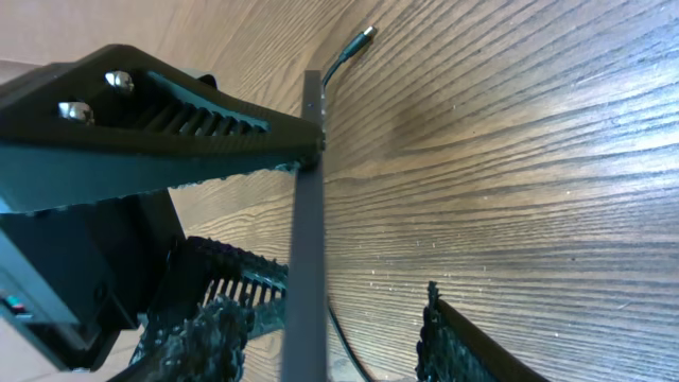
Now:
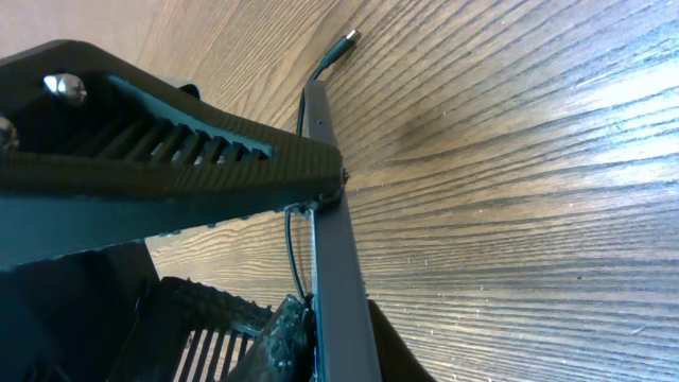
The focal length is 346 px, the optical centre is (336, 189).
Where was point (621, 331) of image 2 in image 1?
[608, 307]
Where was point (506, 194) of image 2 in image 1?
[509, 182]
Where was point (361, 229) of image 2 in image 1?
[373, 214]
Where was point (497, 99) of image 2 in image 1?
[503, 94]
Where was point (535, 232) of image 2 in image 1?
[534, 218]
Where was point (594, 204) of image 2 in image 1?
[589, 192]
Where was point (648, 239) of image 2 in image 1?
[636, 223]
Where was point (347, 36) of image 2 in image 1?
[364, 32]
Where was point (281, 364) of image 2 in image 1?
on the gripper
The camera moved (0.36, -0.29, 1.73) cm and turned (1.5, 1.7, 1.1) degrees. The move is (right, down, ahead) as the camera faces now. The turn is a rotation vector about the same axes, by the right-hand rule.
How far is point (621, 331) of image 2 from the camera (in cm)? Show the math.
In image 1: (608, 307)
Lens distortion: small
With the camera's turn undone = (608, 307) rotated by (-1.5, -1.7, -1.1) degrees = (596, 309)
Shift in x = 596 - 621 = -25 px
Pixels from centre = 596 - 336 = 260 px
Depth = (focal length * move right - pixels from centre * move ahead) / shift = (346 * 0.36 - 260 * 1.73) / (-25) = (124.56 - 449.8) / (-25) = -325.24 / (-25) = 13.0 cm
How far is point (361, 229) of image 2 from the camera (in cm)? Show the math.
In image 1: (373, 214)
Lens distortion: small
With the camera's turn undone = (373, 214) rotated by (-1.5, -1.7, -1.1) degrees = (363, 222)
Shift in y = 222 - 229 = -7 px, too small to triangulate
Depth ~ 24.7 cm
